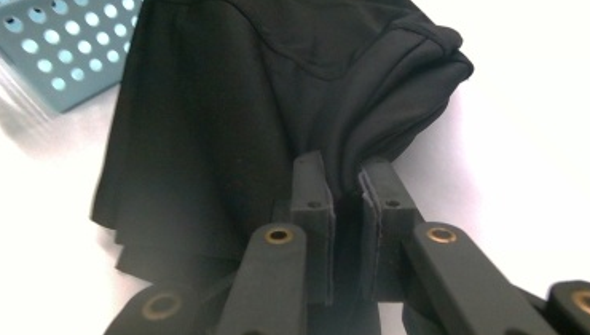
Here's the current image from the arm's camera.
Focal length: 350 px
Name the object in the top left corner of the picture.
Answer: A blue-grey basket with holes
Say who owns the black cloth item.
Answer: The photo can't show who owns it.
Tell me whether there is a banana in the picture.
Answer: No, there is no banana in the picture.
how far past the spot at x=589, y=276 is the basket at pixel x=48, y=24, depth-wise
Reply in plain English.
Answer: Measured from the camera, the basket at pixel x=48, y=24 sits behind the spot at x=589, y=276 by 100 mm.
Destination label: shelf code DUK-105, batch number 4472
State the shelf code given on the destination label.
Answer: DUK-105
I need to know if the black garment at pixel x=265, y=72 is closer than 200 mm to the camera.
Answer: Yes.
